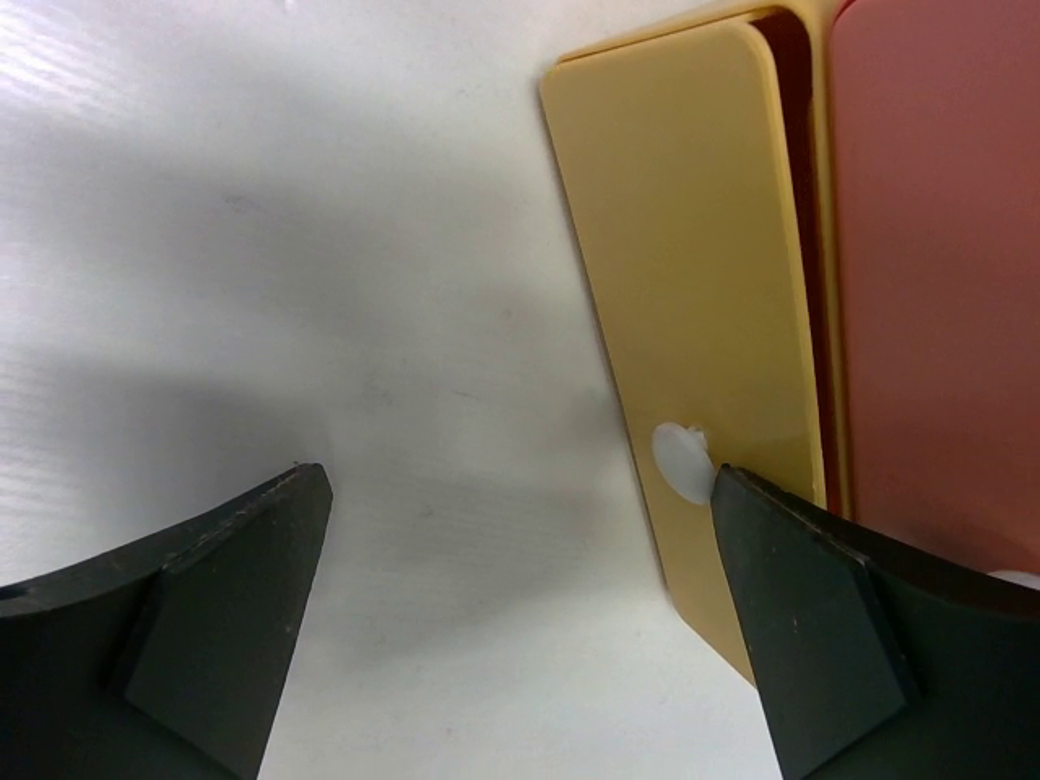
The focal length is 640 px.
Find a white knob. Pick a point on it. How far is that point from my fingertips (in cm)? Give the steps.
Where the fingertips would meet: pixel (514, 477), depth ~ 14.9 cm
White knob: pixel (680, 447), depth ~ 15.5 cm
Forward = object depth - fingertip depth = 15.5 - 14.9 = 0.6 cm
Right of the fingertips ~ 4.0 cm
Down from the fingertips ~ -0.6 cm
Straight-line distance = sqrt(forward**2 + right**2 + down**2) = sqrt(0.6**2 + 4.0**2 + (-0.6)**2) = 4.1 cm
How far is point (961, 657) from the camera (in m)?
0.06
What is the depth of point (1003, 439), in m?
0.09
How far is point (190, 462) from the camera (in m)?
0.14
